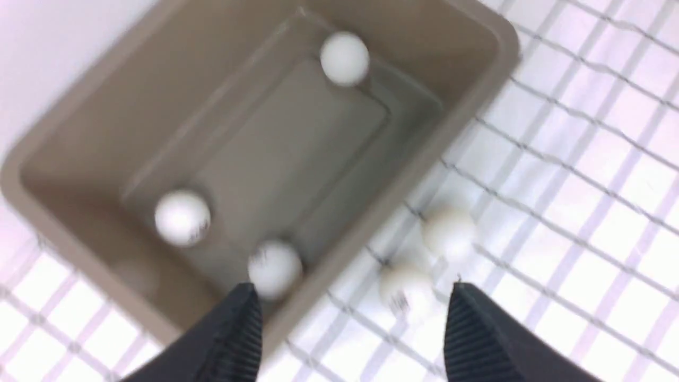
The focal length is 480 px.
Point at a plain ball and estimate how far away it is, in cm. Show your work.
Position in the image: (345, 56)
Edges: (345, 32), (345, 86)
Span in pixels = 86 - 32 = 54 px
Physical span ≈ 4.3 cm
Depth = focal length · physical span / span in pixels = 480 · 4.3 / 54 = 38.2 cm
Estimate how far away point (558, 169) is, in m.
0.381
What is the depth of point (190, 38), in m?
0.357
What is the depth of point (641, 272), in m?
0.360
